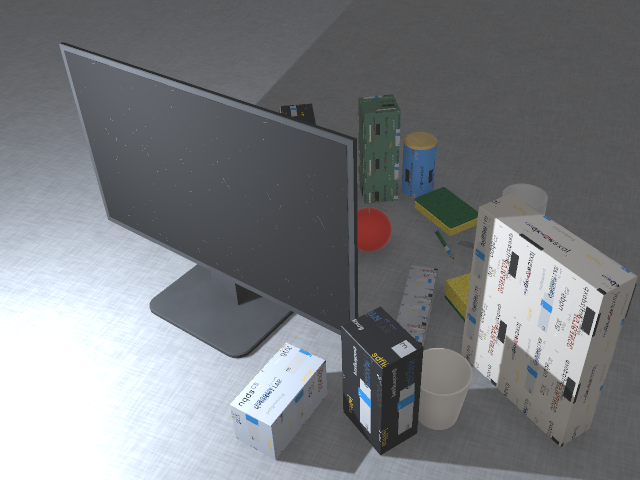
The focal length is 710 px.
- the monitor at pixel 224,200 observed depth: 104.0cm
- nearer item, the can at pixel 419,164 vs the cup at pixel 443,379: the cup
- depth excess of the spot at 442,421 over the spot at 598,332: 14.3cm
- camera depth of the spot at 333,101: 178.7cm
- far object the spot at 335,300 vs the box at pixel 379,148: the box at pixel 379,148
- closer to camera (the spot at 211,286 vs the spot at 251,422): the spot at 251,422
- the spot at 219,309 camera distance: 119.0cm
